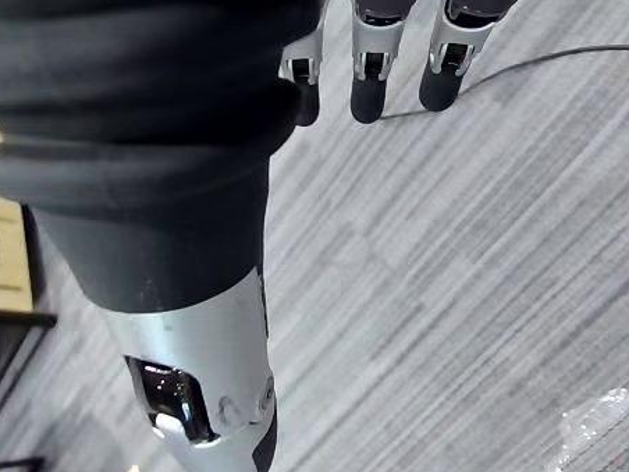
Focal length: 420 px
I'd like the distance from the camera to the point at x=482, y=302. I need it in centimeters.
approx. 65.4 cm

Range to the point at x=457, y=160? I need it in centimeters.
approx. 73.6 cm

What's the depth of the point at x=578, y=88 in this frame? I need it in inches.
approx. 25.3 in

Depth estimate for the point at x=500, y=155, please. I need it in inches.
approx. 27.2 in

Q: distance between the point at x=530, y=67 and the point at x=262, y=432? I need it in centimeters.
approx. 75.8 cm

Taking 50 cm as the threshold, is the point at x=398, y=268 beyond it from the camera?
yes

